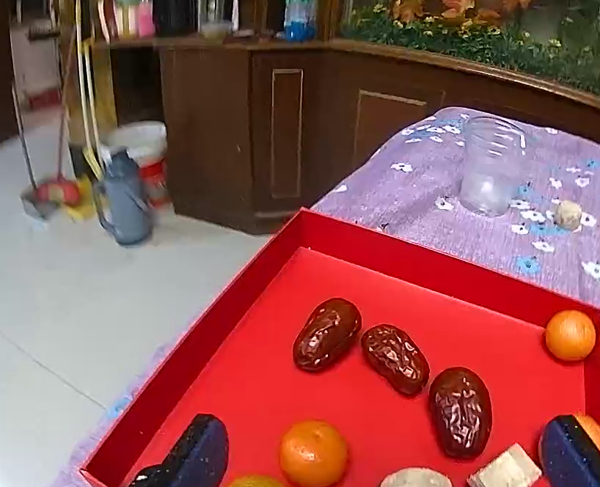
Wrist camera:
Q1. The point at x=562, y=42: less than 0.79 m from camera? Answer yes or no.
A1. No.

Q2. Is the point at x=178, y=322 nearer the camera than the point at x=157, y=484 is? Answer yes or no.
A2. No.

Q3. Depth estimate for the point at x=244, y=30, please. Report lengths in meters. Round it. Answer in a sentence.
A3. The depth is 1.5 m.

